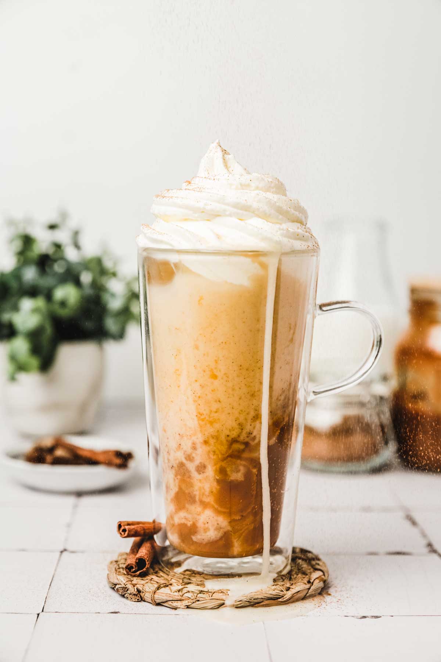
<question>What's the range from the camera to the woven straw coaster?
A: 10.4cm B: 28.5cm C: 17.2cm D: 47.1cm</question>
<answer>D</answer>
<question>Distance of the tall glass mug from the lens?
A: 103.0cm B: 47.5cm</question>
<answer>B</answer>
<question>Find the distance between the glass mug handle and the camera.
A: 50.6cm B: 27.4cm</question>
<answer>A</answer>
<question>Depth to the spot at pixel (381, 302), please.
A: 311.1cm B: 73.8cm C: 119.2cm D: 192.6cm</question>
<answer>B</answer>
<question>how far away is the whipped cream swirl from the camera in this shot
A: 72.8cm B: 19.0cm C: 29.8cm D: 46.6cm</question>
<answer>D</answer>
